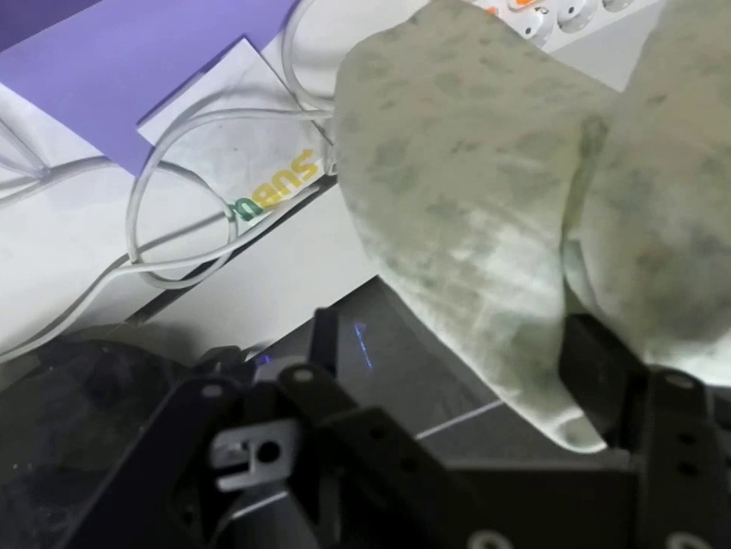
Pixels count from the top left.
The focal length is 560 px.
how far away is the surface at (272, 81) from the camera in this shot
approximately 0.493 m
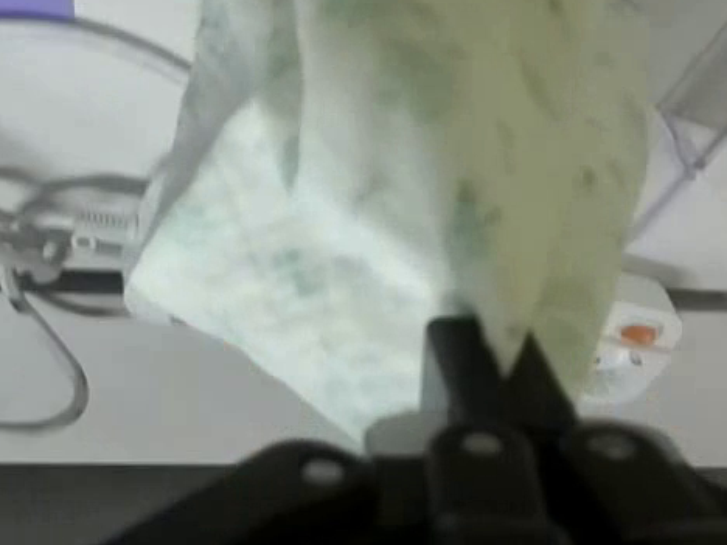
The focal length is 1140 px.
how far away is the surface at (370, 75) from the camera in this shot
approximately 0.168 m
